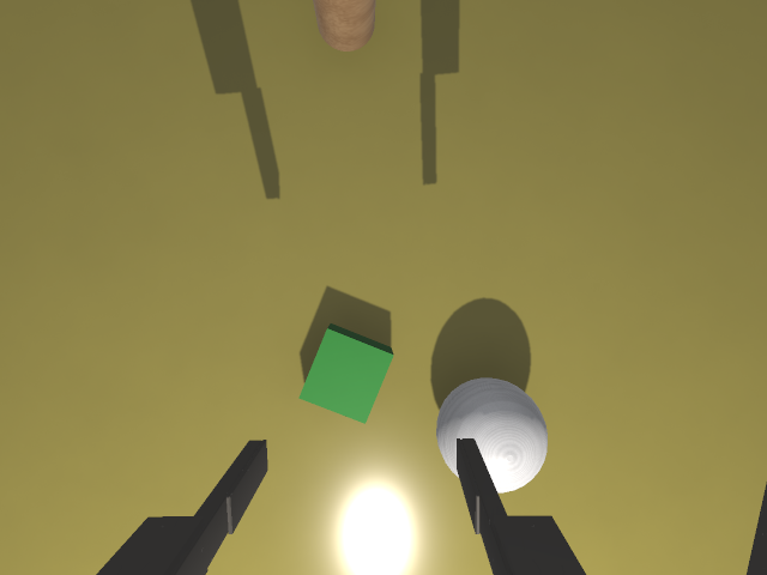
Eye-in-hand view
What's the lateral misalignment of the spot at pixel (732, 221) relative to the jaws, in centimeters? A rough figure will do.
26 cm right
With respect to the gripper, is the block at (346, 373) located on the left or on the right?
Left
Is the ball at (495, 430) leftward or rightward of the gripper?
Right
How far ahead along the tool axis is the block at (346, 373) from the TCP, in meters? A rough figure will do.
0.09 m
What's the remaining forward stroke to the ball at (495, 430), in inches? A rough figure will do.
2 in
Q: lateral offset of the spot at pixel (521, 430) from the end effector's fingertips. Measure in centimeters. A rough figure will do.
8 cm right
